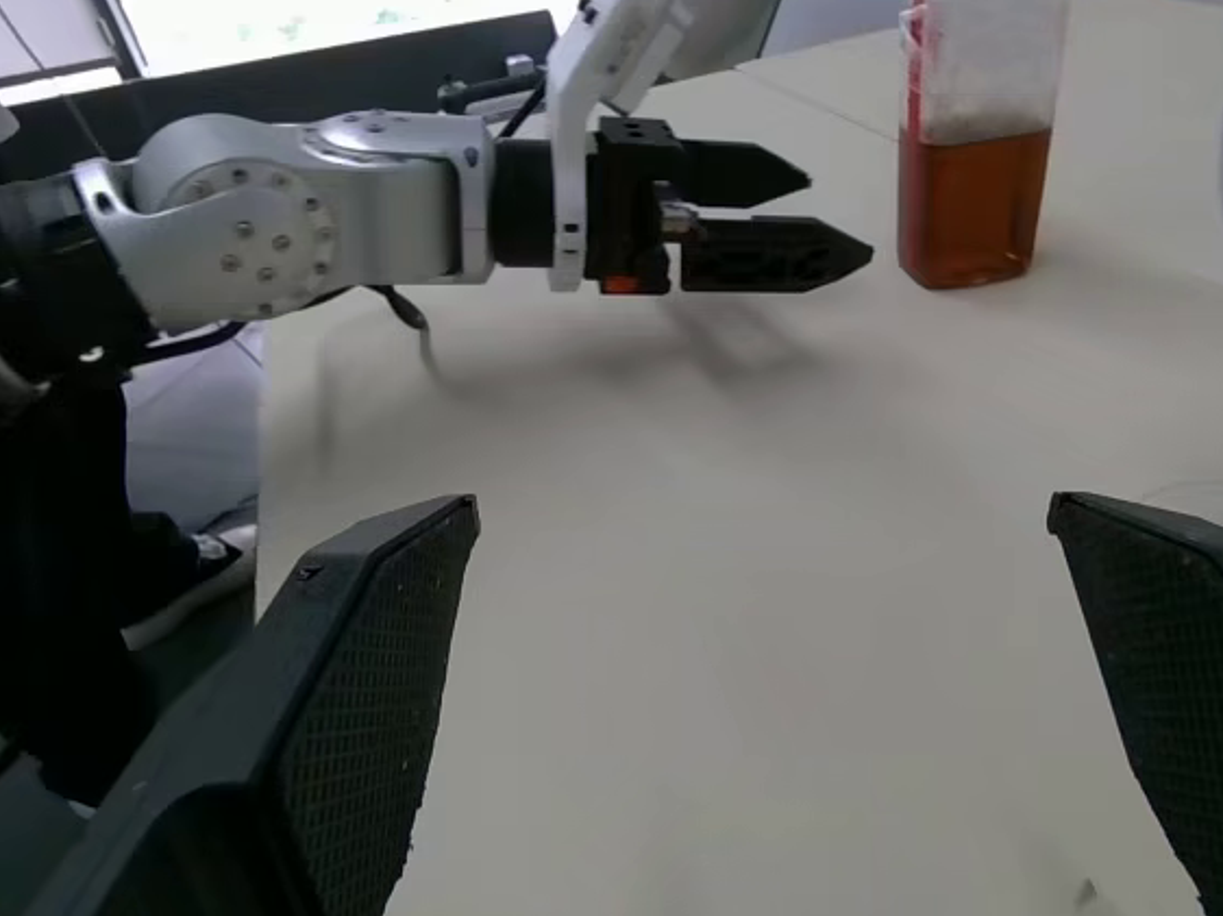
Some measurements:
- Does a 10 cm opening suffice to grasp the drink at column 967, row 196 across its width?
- Yes
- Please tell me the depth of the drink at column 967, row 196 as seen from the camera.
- 0.350 m
